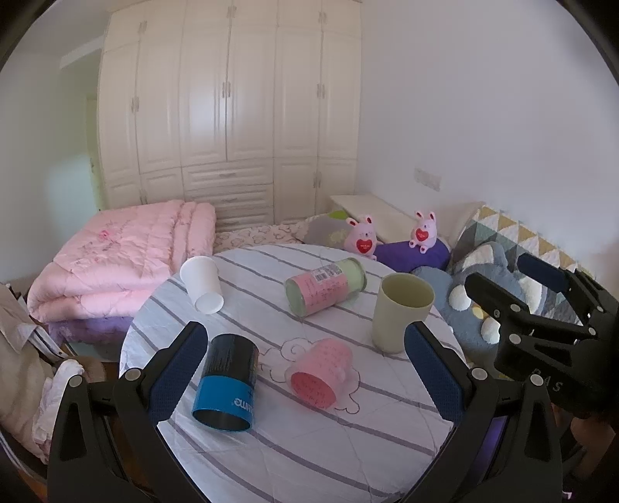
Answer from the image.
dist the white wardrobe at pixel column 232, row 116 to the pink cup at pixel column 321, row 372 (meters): 2.00
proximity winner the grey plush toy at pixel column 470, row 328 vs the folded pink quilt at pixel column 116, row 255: grey plush toy
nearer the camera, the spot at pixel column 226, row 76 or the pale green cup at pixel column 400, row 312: pale green cup at pixel column 400, row 312
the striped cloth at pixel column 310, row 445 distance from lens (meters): 0.20
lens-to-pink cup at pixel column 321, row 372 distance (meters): 0.23
